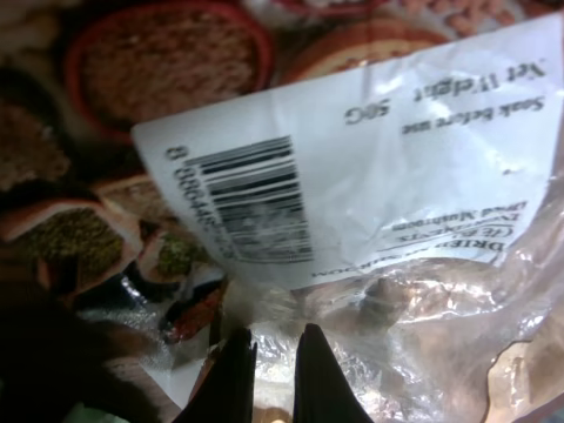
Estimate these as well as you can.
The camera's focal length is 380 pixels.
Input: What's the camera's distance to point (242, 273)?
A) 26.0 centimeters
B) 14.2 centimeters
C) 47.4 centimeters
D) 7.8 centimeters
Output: D
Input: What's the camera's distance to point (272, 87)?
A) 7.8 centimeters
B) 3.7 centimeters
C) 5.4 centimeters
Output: C
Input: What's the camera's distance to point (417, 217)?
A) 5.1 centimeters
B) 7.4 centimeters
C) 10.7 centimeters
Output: B
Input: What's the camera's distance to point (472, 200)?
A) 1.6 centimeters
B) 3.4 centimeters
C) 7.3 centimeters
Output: C
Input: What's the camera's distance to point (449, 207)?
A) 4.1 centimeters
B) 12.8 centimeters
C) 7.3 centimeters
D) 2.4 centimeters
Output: C
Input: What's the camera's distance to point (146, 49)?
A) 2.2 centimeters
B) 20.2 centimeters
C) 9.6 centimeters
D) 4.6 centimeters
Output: D
